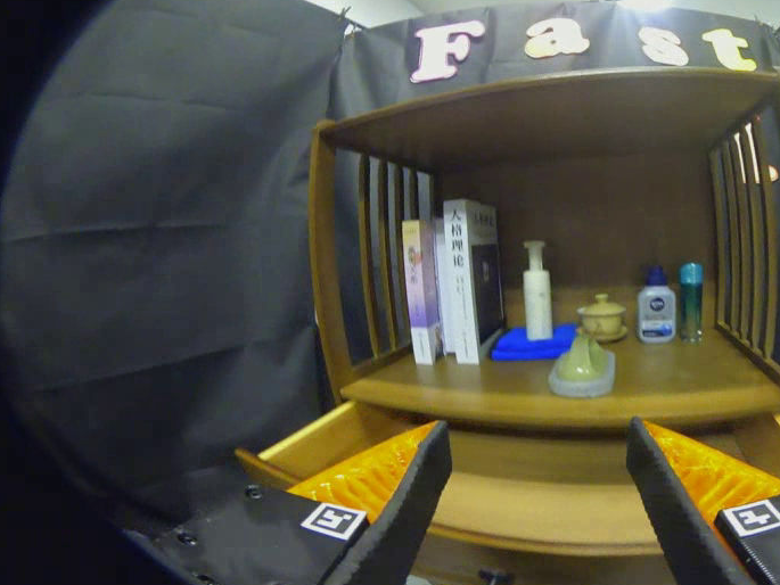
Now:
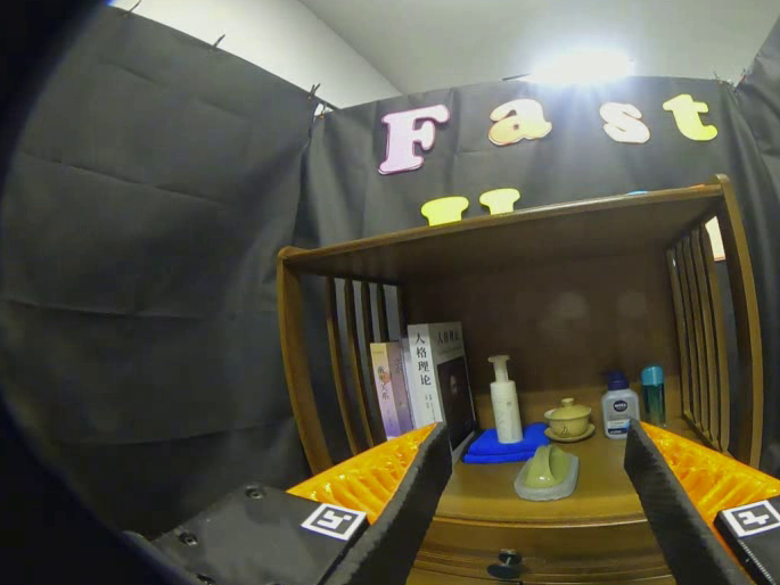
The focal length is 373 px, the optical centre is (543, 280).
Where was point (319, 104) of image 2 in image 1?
[349, 24]
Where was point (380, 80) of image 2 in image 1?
[413, 9]
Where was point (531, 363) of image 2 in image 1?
[565, 259]
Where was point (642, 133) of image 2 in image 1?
[681, 58]
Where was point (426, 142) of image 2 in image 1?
[460, 54]
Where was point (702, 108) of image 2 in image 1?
[741, 43]
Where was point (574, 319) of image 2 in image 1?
[612, 215]
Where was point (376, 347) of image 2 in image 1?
[408, 226]
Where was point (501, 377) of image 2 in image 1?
[535, 265]
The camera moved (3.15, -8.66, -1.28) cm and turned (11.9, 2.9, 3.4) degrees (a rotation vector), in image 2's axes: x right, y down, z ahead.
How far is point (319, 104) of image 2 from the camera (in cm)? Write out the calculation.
Same point in image 1: (349, 24)
Lens distortion: too large to triangulate
Depth ≈ 139.5 cm
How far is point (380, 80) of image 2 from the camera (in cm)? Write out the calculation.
Same point in image 1: (413, 9)
Lens distortion: too large to triangulate
Depth ≈ 269.0 cm
